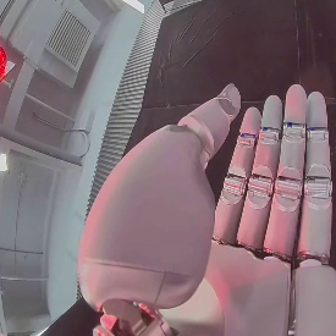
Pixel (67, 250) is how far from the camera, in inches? 63.3
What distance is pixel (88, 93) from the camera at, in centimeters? 186.8
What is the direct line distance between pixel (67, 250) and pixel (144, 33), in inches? 77.7
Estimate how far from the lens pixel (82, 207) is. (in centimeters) 152.9
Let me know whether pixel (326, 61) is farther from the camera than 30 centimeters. yes
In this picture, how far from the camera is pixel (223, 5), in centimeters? 89.0
